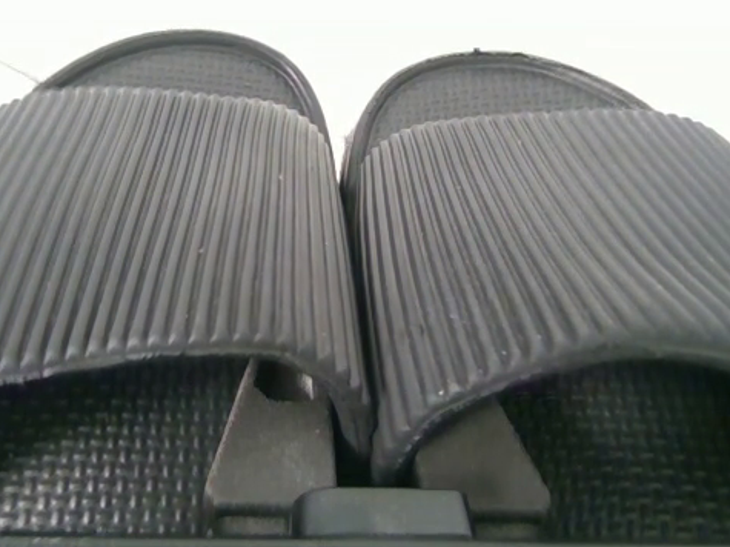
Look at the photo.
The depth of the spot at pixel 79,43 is 31.8 cm.
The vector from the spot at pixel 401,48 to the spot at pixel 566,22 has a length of 10.2 cm.
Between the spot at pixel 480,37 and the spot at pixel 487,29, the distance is 0.9 cm.
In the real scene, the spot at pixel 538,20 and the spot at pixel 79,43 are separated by 29.9 cm, point to point.
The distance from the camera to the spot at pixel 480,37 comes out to 31.2 cm.
